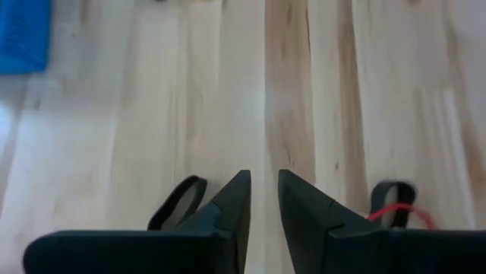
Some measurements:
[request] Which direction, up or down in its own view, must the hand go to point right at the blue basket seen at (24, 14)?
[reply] Up.
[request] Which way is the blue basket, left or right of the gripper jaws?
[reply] Left.
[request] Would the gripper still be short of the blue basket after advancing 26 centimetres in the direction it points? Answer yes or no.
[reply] No.
